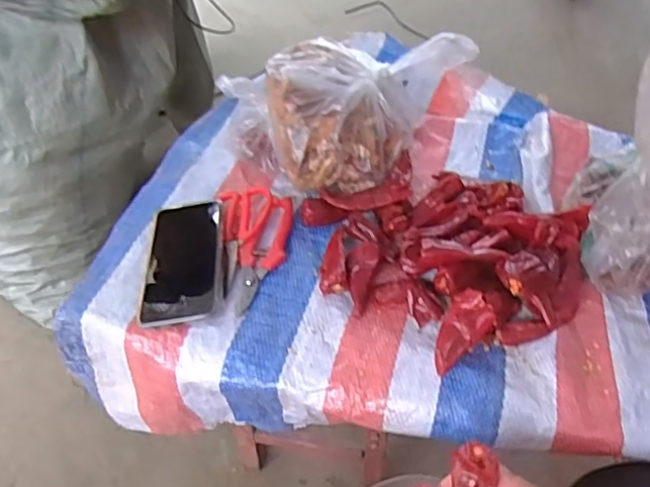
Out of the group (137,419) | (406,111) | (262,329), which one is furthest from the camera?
(406,111)

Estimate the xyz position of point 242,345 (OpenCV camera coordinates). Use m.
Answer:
(-0.079, 0.097, 0.574)

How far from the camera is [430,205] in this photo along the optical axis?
0.660 metres

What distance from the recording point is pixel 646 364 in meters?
0.543

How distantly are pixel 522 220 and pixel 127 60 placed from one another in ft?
2.795

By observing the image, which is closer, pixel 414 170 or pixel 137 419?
pixel 137 419

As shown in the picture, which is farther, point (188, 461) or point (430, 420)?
point (188, 461)

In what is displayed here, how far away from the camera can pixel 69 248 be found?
118.1 centimetres

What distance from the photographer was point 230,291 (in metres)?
0.613

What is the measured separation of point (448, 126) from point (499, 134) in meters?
0.070

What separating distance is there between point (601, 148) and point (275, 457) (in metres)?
0.696

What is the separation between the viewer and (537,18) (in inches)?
82.90

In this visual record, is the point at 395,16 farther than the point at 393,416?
Yes

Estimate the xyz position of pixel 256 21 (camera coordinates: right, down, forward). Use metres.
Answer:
(-0.238, -0.775, 2.095)

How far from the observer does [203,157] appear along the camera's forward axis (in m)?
0.771

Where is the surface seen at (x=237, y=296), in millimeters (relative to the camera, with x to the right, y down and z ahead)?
(-89, 54, 611)

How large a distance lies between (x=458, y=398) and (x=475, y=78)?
51.1 cm

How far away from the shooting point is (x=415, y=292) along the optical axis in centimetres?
58.6

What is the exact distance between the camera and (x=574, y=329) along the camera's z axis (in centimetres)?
57.7

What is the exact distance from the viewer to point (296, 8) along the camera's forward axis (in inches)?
83.55

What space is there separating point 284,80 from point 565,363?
0.426 meters

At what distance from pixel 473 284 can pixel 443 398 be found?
119 millimetres

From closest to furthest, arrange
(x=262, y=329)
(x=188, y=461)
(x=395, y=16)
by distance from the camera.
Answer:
(x=262, y=329)
(x=188, y=461)
(x=395, y=16)
